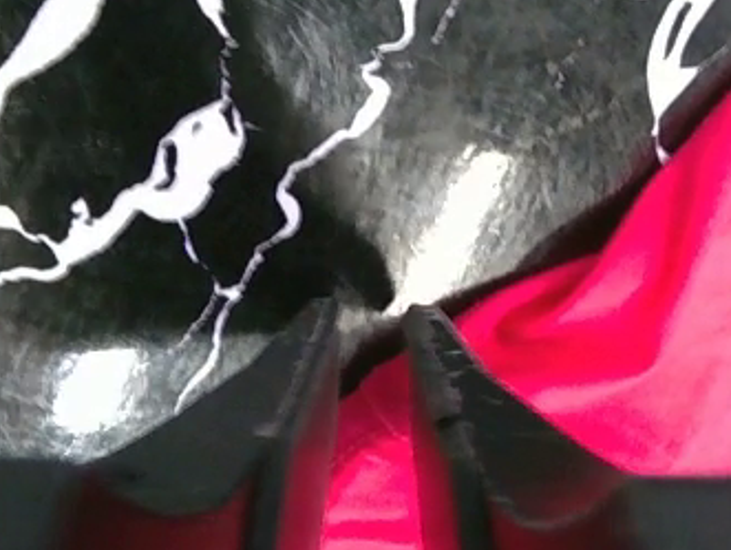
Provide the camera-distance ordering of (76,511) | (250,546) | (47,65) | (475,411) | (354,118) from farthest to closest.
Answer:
(354,118), (47,65), (475,411), (250,546), (76,511)

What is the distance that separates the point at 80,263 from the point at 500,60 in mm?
75

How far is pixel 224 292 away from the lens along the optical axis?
14.4 cm

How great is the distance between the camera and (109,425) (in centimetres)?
14.9

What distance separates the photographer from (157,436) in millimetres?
89

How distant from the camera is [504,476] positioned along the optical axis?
3.01 inches

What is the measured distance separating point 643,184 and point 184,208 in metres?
0.088

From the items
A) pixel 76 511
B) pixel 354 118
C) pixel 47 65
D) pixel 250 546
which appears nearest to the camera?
pixel 76 511

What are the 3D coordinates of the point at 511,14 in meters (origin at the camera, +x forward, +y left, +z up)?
(0.137, -0.024, 0.043)

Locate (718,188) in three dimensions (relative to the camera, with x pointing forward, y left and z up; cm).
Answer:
(16.2, -6.7, 1.7)

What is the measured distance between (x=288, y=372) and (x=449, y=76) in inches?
2.32

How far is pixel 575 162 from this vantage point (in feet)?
0.514

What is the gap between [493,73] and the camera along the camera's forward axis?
5.58 inches

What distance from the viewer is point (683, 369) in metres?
0.187

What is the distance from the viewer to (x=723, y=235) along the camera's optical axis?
0.168 metres

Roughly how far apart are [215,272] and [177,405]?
2.6 cm

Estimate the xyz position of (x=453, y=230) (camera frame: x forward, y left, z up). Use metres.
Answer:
(0.154, -0.016, 0.008)

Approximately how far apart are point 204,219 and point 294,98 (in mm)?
24

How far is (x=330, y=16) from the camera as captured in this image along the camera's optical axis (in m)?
0.127

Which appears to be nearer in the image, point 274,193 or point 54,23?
point 54,23

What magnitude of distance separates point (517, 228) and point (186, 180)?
0.062 metres

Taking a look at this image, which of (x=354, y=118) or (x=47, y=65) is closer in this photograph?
(x=47, y=65)
